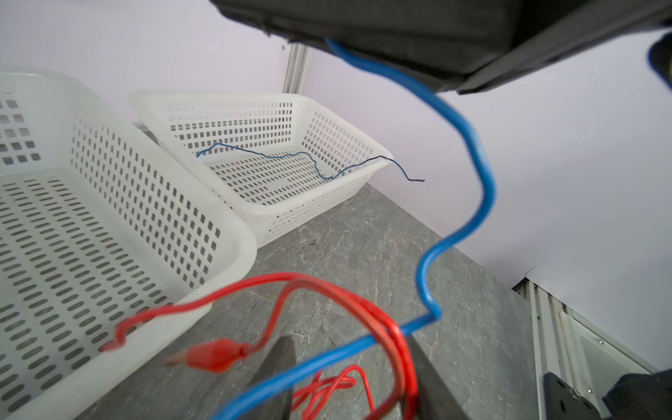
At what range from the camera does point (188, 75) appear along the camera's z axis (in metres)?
0.488

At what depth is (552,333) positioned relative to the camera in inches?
16.80

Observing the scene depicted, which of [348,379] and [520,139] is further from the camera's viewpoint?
[520,139]

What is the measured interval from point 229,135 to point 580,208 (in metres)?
0.650

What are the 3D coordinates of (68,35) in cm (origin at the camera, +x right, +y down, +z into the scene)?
(-36.6, -22.3, 34.6)

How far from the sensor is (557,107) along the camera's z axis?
16.43 inches

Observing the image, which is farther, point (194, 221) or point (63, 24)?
point (63, 24)

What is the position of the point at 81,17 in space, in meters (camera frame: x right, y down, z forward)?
(-0.348, -0.247, 0.345)

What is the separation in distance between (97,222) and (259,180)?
8.50 inches

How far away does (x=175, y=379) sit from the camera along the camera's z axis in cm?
21.1

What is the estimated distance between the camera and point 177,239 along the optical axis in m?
0.249

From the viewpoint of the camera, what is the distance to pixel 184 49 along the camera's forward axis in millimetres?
461

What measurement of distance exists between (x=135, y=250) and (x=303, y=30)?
0.993ft

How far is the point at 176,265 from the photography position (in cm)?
25.6

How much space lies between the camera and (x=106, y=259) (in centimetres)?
25.6

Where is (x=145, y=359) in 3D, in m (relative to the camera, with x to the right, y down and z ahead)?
(-0.101, 0.074, 0.133)

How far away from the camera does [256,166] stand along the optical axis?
0.467 m

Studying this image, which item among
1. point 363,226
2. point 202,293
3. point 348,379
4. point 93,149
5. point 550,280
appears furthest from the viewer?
point 550,280

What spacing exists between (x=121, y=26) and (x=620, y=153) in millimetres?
809

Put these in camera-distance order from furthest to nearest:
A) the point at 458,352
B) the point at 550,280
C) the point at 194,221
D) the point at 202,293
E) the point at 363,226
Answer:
the point at 550,280, the point at 363,226, the point at 458,352, the point at 194,221, the point at 202,293

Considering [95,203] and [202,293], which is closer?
[202,293]

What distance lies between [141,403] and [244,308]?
101 mm

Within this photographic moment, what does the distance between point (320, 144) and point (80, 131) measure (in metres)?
0.374
